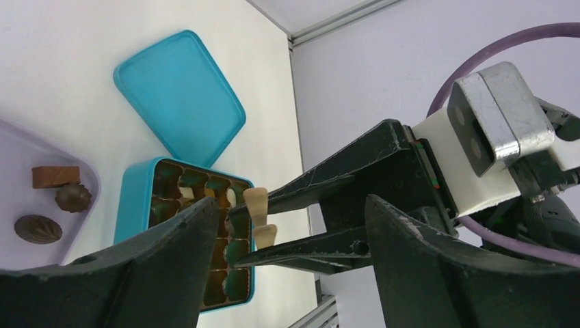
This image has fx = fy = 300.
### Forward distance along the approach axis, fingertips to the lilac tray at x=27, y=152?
10.9 cm.

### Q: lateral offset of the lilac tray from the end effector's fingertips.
Left by 25.3 cm.

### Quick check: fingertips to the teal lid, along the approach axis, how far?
29.3 cm.

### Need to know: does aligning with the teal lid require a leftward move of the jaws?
Yes.

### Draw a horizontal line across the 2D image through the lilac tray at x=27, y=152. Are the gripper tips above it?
No.

